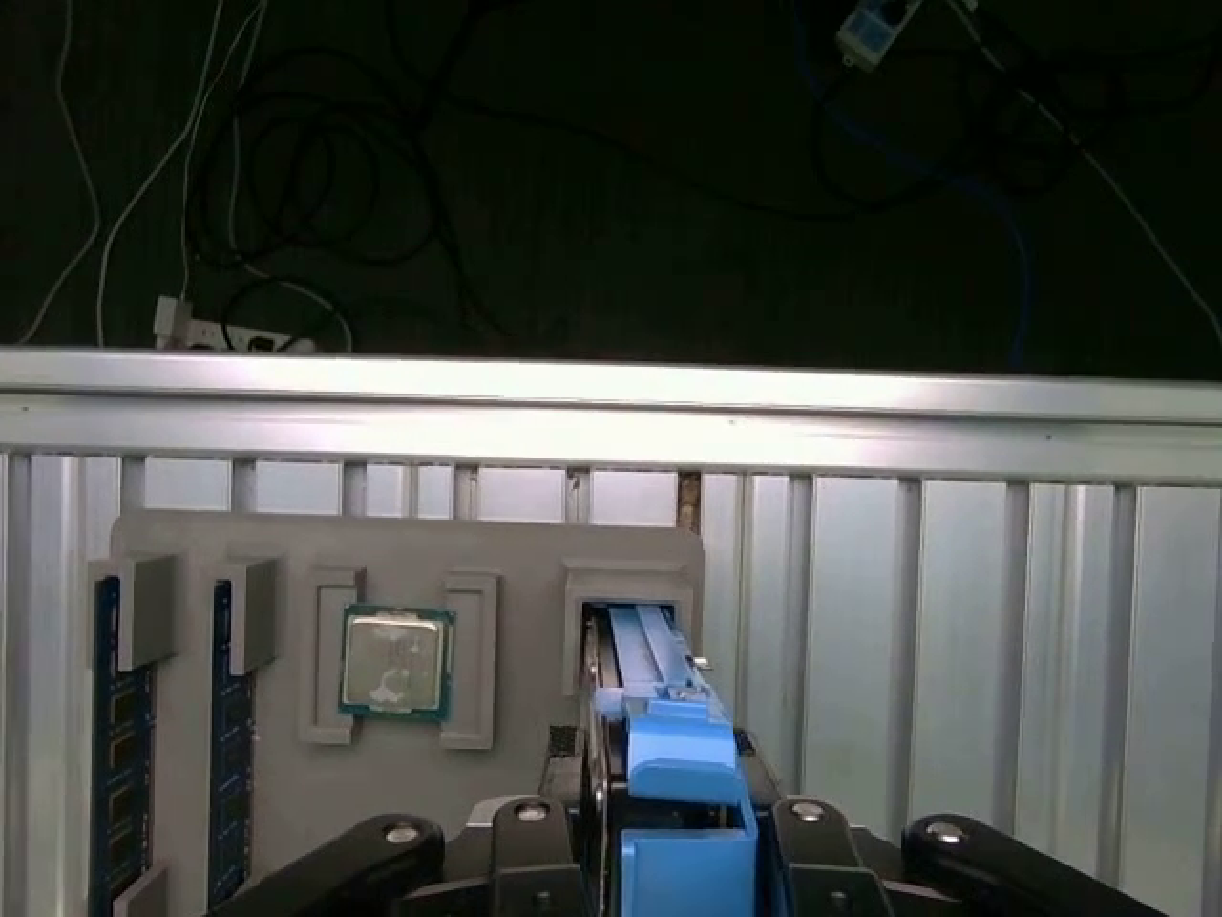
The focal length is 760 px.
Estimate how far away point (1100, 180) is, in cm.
110.3
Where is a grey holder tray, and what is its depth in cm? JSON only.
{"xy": [189, 547], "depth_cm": 25.8}
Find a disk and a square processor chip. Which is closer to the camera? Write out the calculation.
Disk: pixel (640, 660), depth ≈ 17.4 cm
Square processor chip: pixel (396, 663), depth ≈ 24.8 cm
Compare the depths: 17.4 < 24.8
Answer: disk
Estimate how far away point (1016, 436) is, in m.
0.270
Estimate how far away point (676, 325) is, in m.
1.096
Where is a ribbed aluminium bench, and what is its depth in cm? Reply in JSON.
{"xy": [917, 631], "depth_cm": 27.2}
